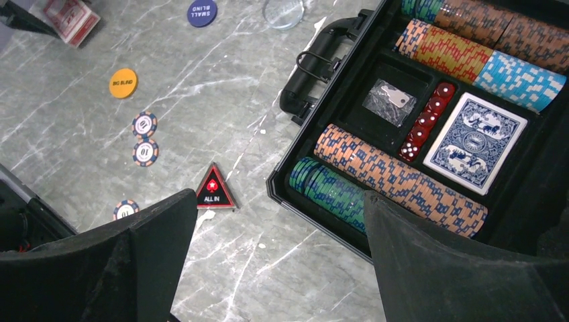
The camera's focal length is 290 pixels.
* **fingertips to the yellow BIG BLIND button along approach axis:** 29 cm
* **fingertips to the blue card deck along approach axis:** 14 cm
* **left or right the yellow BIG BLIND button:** left
